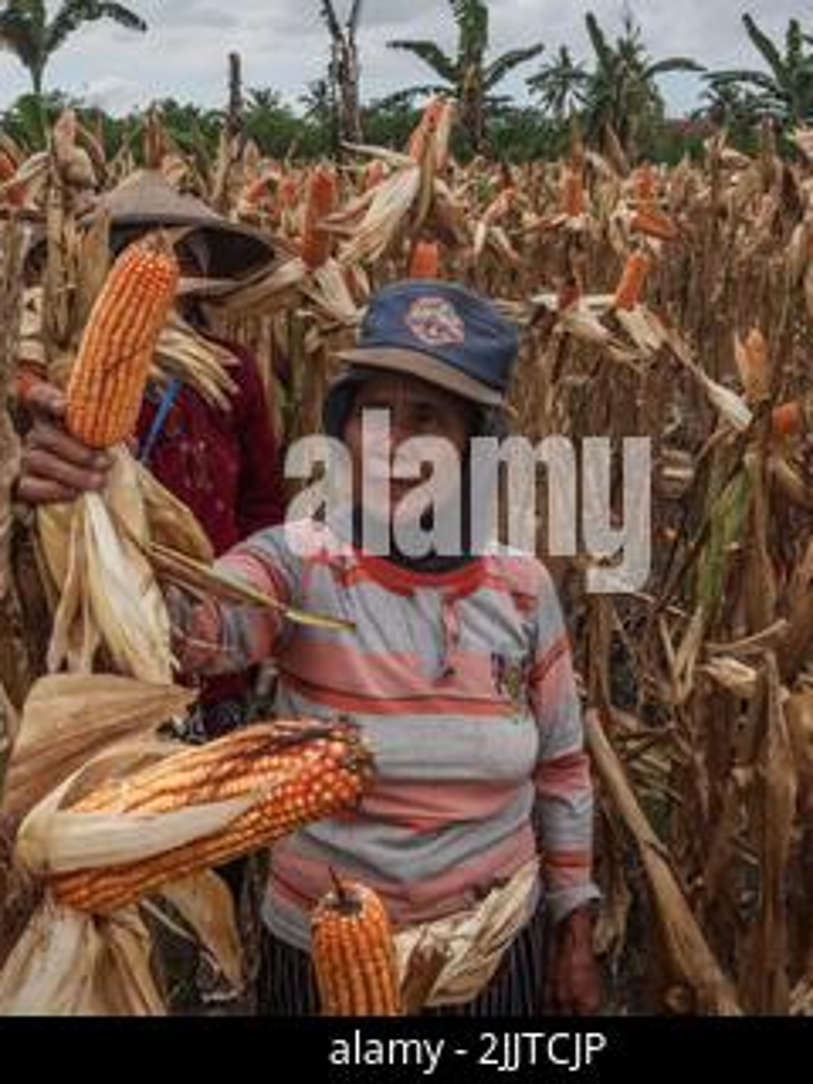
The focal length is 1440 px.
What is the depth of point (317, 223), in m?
3.64
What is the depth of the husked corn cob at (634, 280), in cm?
390.3
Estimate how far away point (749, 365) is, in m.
2.34
